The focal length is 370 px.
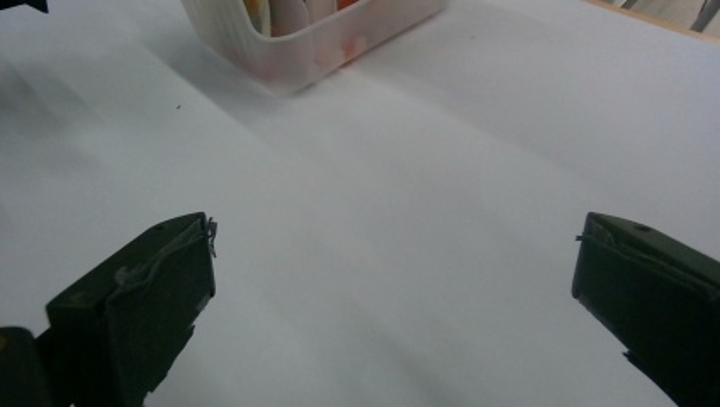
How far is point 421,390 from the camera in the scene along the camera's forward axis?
16.0cm

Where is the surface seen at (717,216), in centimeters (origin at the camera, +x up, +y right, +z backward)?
(-0.8, 20.6, -21.1)

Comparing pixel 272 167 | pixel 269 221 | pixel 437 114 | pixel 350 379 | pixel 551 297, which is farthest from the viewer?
pixel 437 114

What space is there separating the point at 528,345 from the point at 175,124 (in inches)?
10.21

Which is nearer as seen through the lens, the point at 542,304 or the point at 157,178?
the point at 542,304

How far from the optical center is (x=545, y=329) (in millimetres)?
175

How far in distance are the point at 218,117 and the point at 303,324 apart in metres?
0.17

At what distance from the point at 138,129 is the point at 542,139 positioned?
0.922 feet

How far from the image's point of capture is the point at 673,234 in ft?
0.67

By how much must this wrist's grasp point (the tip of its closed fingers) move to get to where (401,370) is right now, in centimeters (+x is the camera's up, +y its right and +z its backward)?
(-6.9, 1.0, -5.3)

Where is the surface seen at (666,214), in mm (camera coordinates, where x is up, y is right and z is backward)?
(-7, 178, -212)

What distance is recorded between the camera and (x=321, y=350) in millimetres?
171

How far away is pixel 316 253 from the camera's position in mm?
200

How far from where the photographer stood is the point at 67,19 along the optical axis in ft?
1.16

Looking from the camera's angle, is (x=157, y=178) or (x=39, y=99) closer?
(x=157, y=178)

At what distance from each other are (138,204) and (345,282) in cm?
13.5

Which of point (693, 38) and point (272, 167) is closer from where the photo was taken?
point (272, 167)

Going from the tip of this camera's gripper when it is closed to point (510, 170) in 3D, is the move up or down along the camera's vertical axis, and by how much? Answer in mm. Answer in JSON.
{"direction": "up", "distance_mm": 27}

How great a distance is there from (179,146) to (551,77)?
283 millimetres

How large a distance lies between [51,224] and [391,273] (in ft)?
0.65

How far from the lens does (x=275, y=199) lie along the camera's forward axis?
0.22 metres

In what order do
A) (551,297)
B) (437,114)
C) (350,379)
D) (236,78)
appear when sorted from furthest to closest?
1. (236,78)
2. (437,114)
3. (551,297)
4. (350,379)

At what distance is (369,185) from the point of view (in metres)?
0.23

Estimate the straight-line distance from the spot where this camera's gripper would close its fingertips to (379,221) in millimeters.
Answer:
99

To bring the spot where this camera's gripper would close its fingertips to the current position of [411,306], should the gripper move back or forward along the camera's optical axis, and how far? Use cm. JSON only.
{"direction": "forward", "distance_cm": 7.0}

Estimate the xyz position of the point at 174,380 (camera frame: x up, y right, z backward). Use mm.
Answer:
(-79, -83, -163)

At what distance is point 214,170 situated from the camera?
0.775 ft
